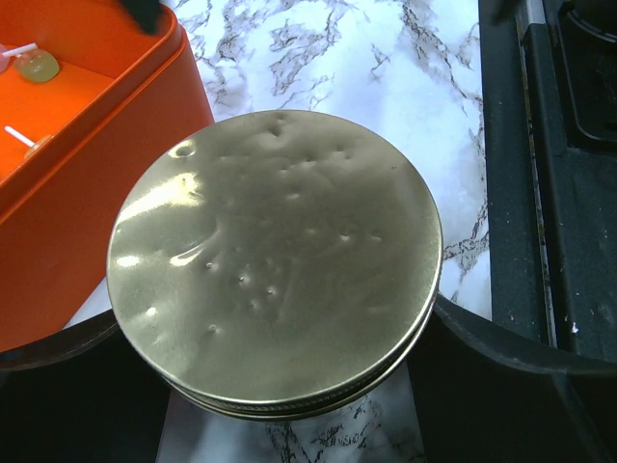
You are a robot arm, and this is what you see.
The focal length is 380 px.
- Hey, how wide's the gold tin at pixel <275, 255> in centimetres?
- It's about 7.7 cm across.
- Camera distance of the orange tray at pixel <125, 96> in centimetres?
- Roughly 13.8 cm from the viewpoint.
